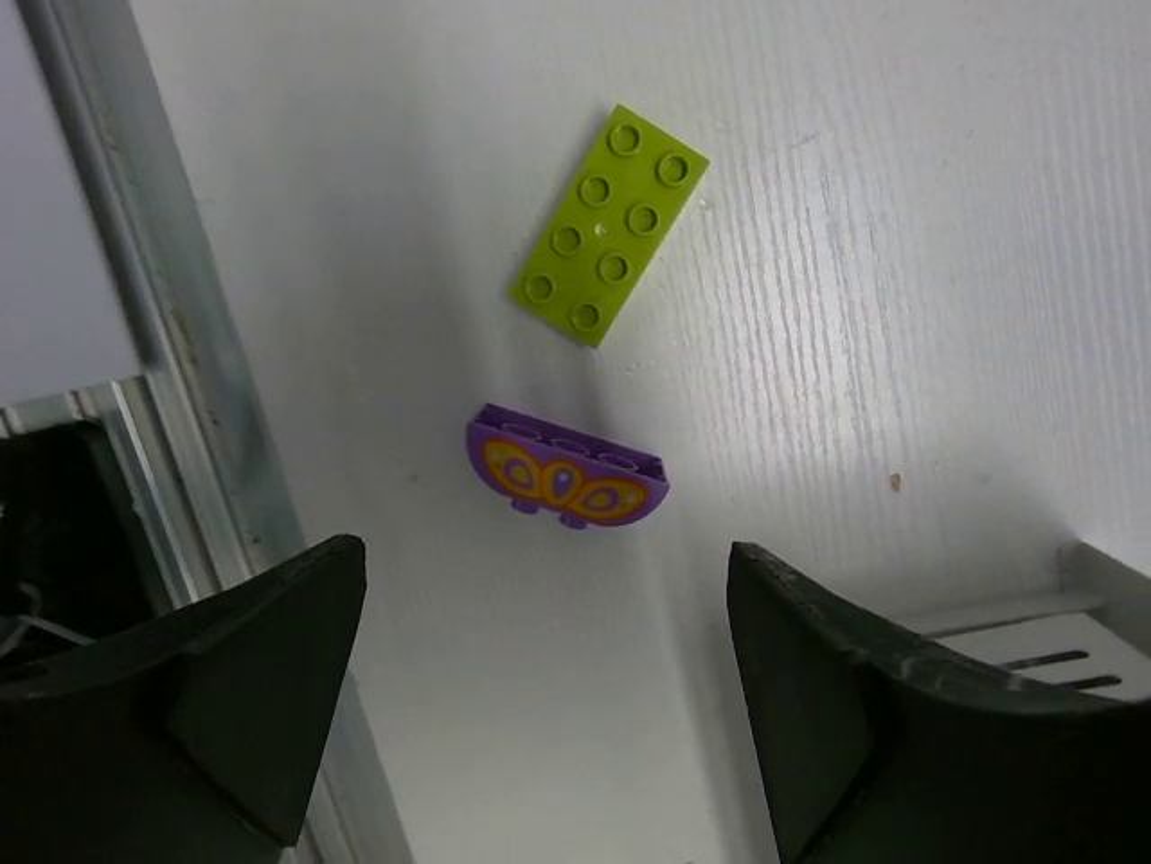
- What is the true length of the lime green lego at (x=637, y=179), not its size in pixels? A rough figure will do.
- 0.06 m.
- length the purple lego at (x=549, y=467) please
A rough figure will do.
- 0.06 m.
- How wide does the lime green lego at (x=637, y=179) measure? A rough figure will do.
- 0.03 m.
- i need the depth for the purple lego at (x=549, y=467)
A rough figure will do.
- 0.21 m.
- Checking: how far is the lime green lego at (x=637, y=179) from my camera right now? A rough figure will do.
- 0.20 m.
